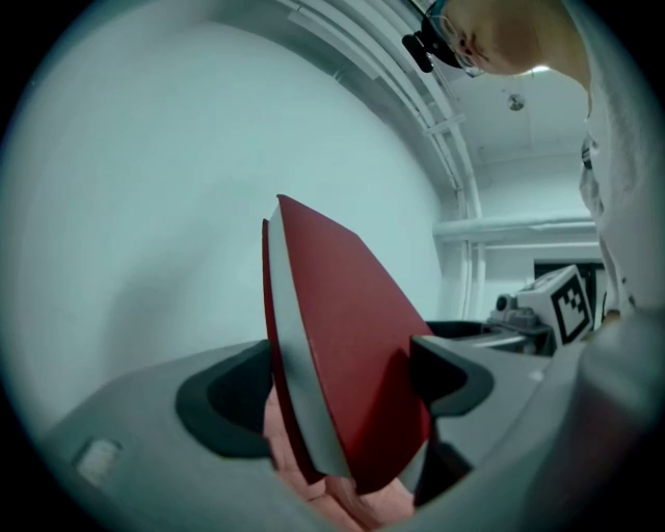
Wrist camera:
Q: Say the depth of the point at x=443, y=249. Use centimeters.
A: 196
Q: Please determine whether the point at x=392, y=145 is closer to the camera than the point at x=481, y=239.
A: Yes
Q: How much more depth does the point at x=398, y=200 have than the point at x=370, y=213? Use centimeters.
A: 24
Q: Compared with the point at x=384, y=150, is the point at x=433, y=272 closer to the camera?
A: No
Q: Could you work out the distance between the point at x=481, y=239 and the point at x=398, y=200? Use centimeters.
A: 120
